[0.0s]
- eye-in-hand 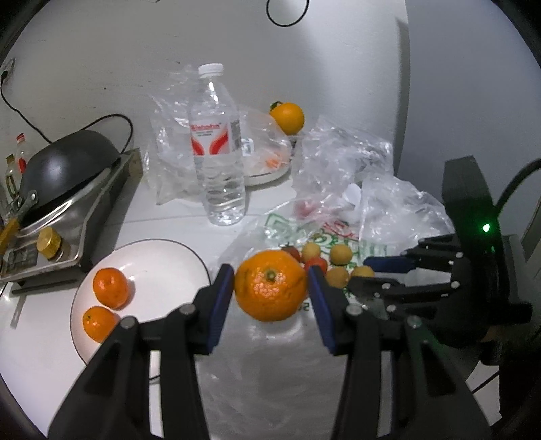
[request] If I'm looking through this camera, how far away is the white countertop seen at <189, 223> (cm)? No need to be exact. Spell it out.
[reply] thirty-one centimetres
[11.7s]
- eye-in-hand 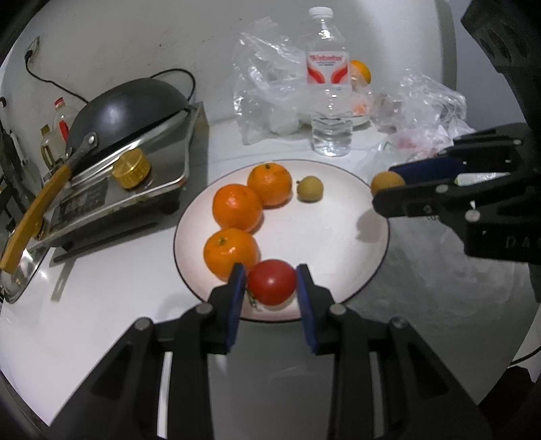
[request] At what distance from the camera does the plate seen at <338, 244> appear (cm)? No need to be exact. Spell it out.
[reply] sixteen centimetres
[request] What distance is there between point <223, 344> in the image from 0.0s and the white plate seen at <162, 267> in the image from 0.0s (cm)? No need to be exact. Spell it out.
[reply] twelve centimetres
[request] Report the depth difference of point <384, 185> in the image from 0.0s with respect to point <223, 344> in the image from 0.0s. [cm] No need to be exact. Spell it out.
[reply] eleven centimetres
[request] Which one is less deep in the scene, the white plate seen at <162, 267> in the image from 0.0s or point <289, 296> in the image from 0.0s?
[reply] point <289, 296> in the image from 0.0s
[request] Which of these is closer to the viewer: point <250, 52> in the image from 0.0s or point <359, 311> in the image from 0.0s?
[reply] point <359, 311> in the image from 0.0s
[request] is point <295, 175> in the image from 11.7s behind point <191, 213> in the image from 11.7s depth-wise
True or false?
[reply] true
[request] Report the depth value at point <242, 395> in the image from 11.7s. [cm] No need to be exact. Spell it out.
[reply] nine centimetres
